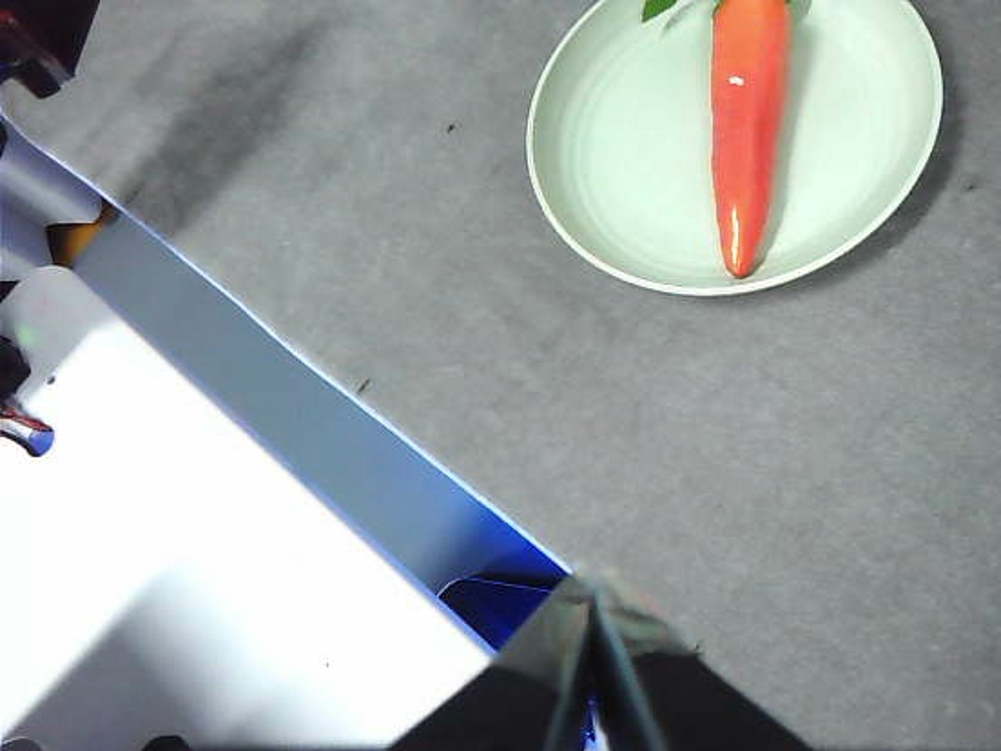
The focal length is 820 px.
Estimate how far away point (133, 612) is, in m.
0.411
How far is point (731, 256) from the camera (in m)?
0.377
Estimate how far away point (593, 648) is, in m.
0.114
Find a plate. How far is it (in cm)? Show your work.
Location: (617, 127)
Edge pixels: (526, 147), (932, 147)
Size in pixels = 932 - 526 = 406 px
Physical size ≈ 19.3 cm
Distance from the camera = focal length × physical size / size in pixels = 820 × 19.3 / 406 = 39.0 cm
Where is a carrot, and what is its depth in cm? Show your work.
Location: (748, 124)
Edge pixels: (712, 137), (779, 140)
Size in pixels = √((779 - 712)² + (140 - 137)²) = 67 px
Physical size ≈ 3.2 cm
Distance from the camera = focal length × physical size / size in pixels = 820 × 3.2 / 67 = 39.2 cm
